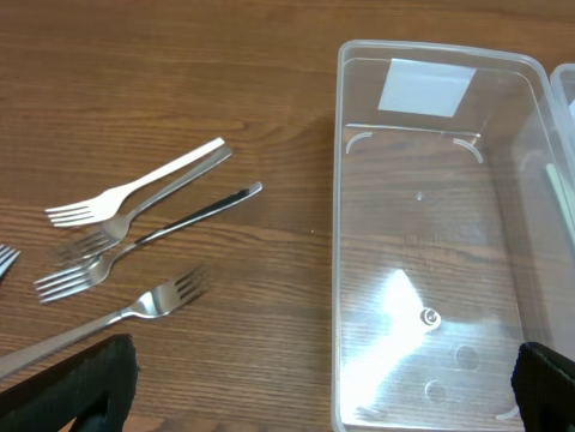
> If the white plastic fork at pixel column 92, row 210 were slid sideways to the farther side edge of the photo, which edge would it reach, left or right?
right
> Would a sideways shift to the camera's left take the gripper away from or toward the white plastic fork at pixel column 92, row 210?
toward
> Would a small move of the gripper to the camera's right take it farther from the metal fork at pixel column 74, row 280?
yes
> In the camera image, with column numbers increasing leftward, does the metal fork at pixel column 74, row 280 have a smaller or larger column number than the gripper?
larger
